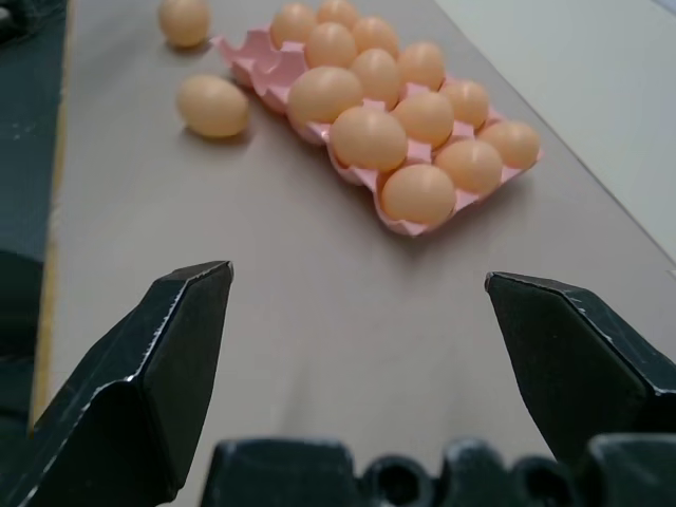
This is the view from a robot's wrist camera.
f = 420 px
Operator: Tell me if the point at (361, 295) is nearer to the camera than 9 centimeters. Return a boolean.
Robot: False
